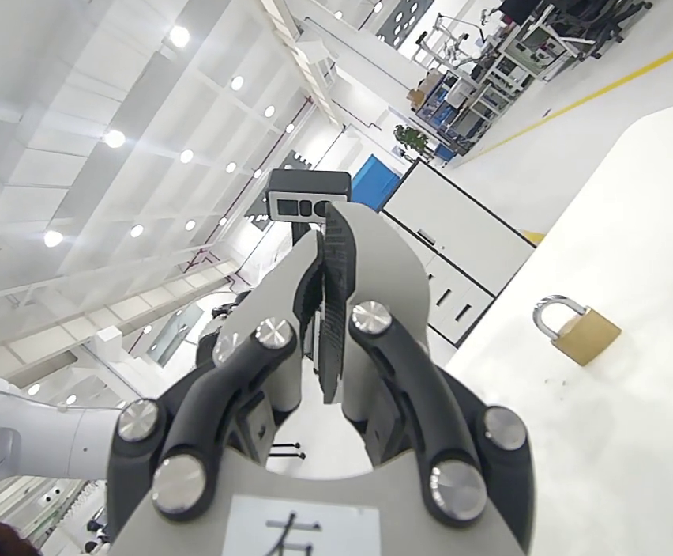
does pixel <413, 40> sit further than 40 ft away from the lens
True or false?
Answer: false
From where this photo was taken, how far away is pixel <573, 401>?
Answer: 1 ft
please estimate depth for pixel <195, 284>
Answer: 21 ft
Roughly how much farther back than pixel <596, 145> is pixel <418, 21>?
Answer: 10 ft
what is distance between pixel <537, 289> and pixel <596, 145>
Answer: 9 ft
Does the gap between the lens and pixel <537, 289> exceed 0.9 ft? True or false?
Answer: true
